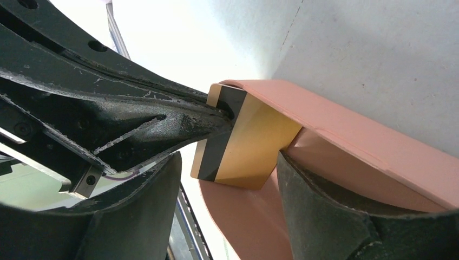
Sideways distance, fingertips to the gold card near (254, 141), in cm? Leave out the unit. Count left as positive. -1.5
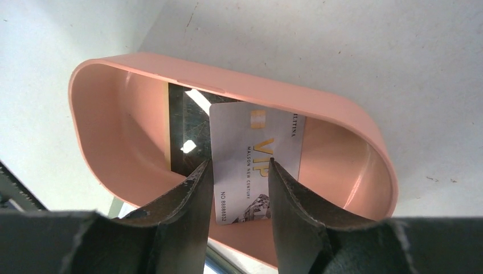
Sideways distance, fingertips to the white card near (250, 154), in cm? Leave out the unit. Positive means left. -0.6
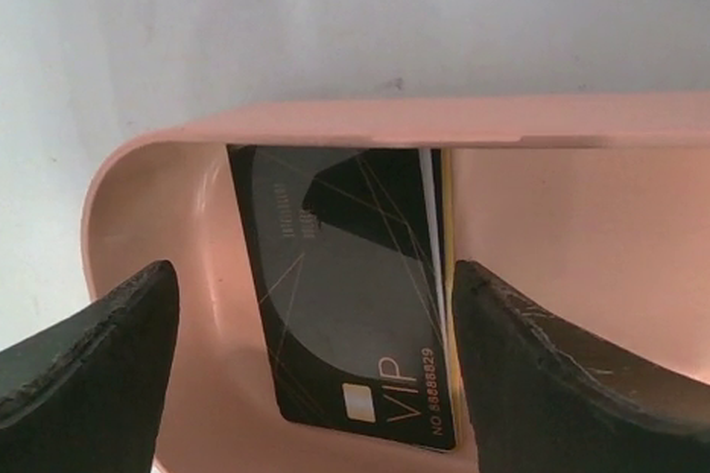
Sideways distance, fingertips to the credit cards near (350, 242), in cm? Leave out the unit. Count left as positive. -0.9
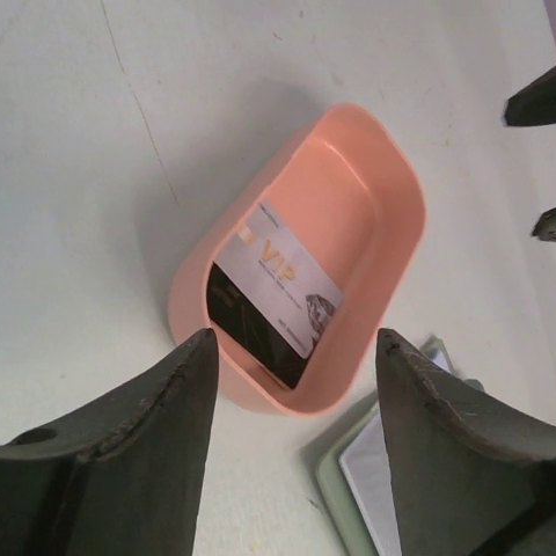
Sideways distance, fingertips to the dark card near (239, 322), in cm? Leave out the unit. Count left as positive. 3.1
